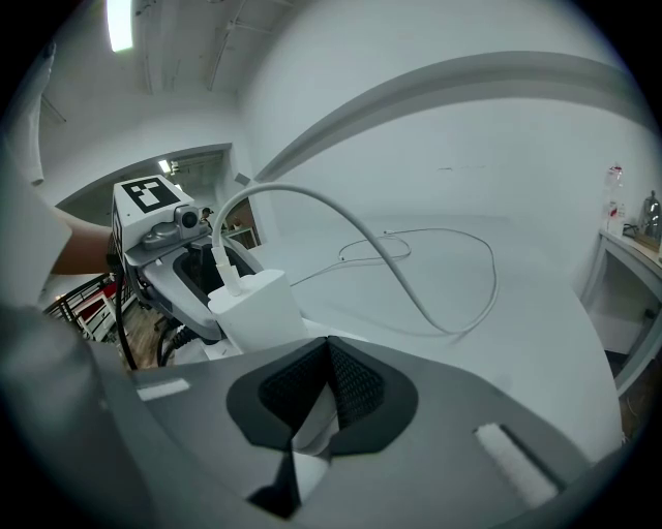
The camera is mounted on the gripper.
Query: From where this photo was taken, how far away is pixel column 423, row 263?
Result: 26.8 cm
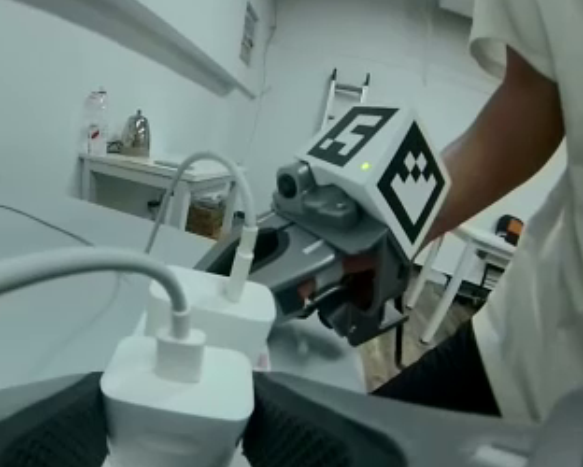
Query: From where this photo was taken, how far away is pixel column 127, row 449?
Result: 7.2 cm
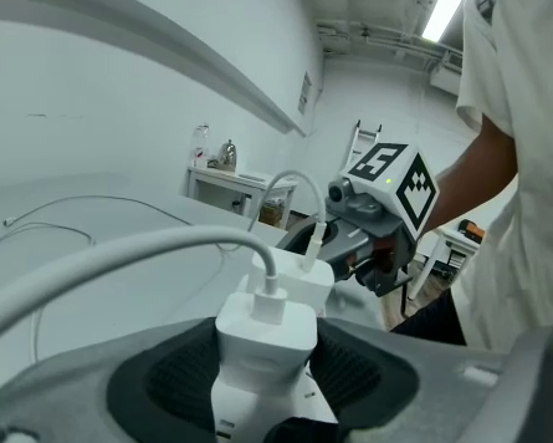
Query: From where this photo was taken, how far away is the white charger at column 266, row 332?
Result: 7.9 cm
